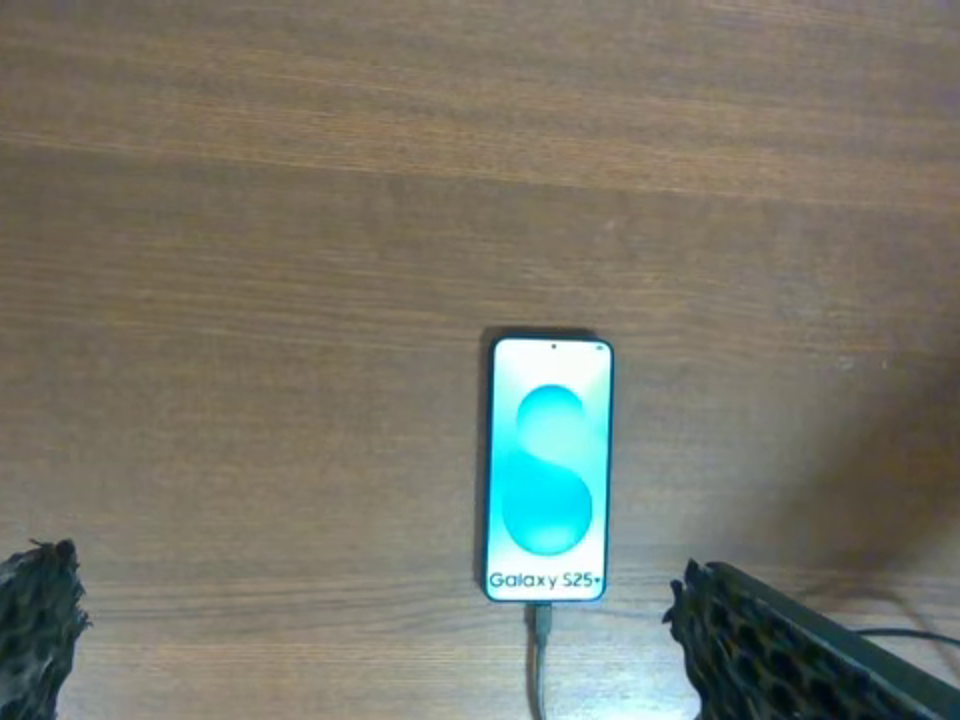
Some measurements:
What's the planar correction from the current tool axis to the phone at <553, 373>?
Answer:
Right: 9.6 cm, then down: 10.5 cm
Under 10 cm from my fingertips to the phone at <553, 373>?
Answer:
No
